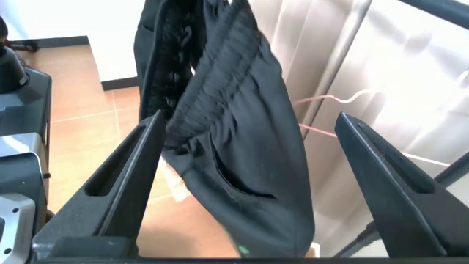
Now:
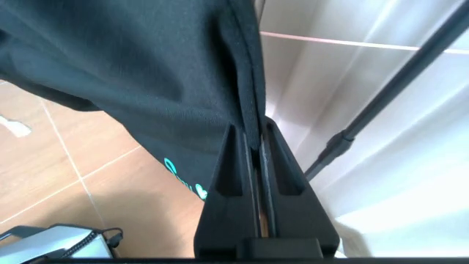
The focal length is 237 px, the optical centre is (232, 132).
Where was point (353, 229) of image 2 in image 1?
out of view
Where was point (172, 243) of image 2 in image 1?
out of view
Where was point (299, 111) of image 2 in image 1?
[342, 190]
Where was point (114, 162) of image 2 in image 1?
[163, 198]
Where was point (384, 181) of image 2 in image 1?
out of view
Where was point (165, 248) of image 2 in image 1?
out of view
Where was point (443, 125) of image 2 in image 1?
out of view
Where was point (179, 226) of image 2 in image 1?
out of view
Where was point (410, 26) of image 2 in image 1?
[453, 140]
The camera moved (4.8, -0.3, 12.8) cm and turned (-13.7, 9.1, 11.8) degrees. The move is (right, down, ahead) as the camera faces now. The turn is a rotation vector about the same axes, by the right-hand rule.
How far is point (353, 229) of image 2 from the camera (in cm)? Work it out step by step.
Same point in image 1: out of view, so can't triangulate
Depth by eye ≈ 97.7 cm
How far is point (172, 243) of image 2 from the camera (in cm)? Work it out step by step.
Same point in image 1: out of view, so can't triangulate
Depth by eye ≈ 105.6 cm
